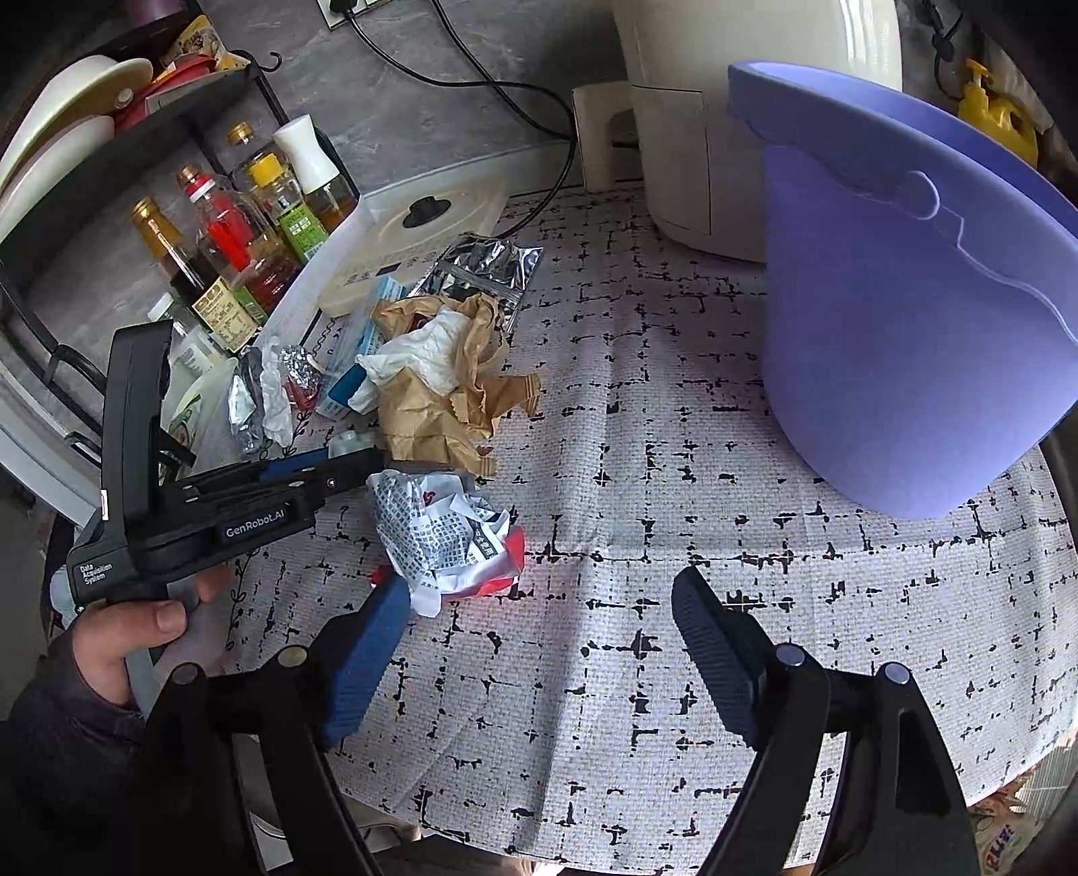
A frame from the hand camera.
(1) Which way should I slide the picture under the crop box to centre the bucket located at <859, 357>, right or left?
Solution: left
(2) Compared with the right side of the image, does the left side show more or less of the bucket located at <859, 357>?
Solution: less
